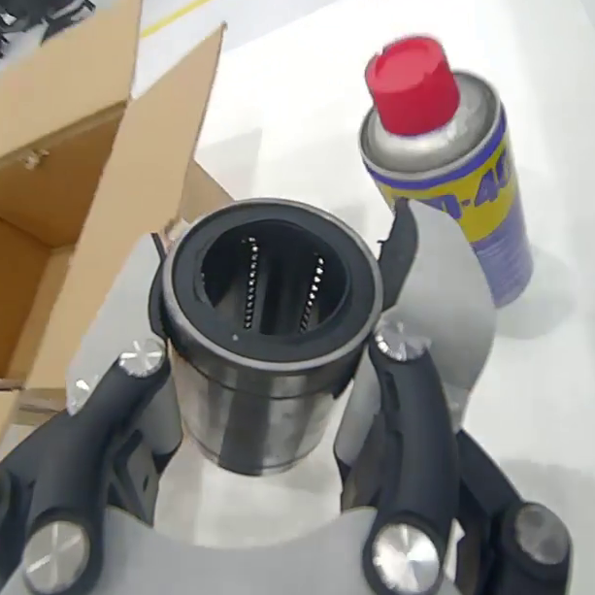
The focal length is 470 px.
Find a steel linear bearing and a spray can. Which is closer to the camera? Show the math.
Steel linear bearing: pixel (269, 368), depth ≈ 9.2 cm
Spray can: pixel (446, 170), depth ≈ 19.6 cm
Comparison: 9.2 < 19.6
Closer to the camera: steel linear bearing
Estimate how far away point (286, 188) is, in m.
0.466
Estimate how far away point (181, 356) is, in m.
0.105
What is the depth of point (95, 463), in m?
0.071
